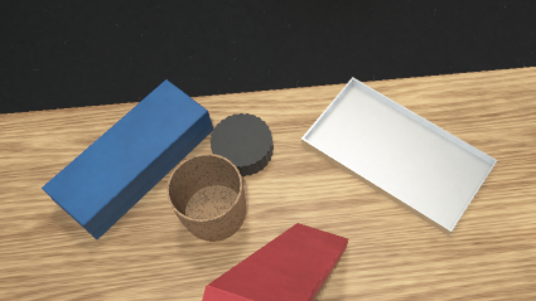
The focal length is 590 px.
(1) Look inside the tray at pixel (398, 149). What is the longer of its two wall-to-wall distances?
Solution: 0.150 metres.
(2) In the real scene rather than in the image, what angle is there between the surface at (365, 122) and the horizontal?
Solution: 0 degrees.
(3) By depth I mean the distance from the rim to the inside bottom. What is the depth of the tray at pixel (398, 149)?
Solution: 0.008 metres.
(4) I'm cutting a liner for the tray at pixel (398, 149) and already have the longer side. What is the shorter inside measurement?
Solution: 0.079 metres.
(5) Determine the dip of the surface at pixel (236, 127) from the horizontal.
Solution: 0 degrees.
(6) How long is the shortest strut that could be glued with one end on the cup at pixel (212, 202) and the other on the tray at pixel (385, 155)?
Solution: 0.072 metres.
